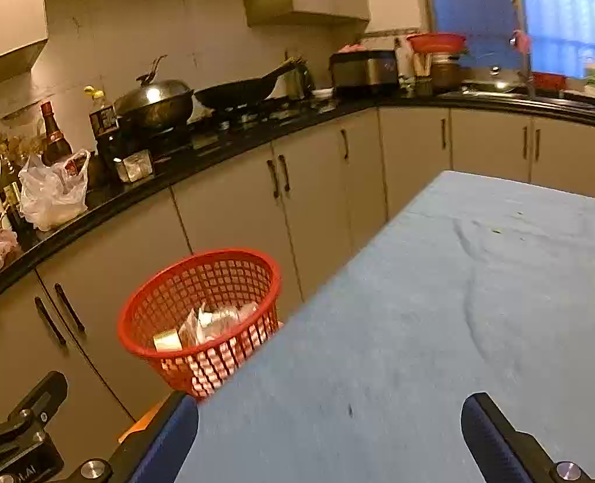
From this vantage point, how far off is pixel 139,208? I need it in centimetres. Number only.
81
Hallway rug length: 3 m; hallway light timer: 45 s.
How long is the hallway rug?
The hallway rug is 3 m long.
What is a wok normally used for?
A wok is normally used for stir-frying and cooking food over heat.
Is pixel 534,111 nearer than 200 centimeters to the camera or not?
yep
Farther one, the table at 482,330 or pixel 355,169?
pixel 355,169
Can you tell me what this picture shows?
It shows a kitchen with pans and bottles along a dark counter, pale cabinets below, a red plastic basket, and a table covered in light blue cloth, with gripper parts at the bottom edge.
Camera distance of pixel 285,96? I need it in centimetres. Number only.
188
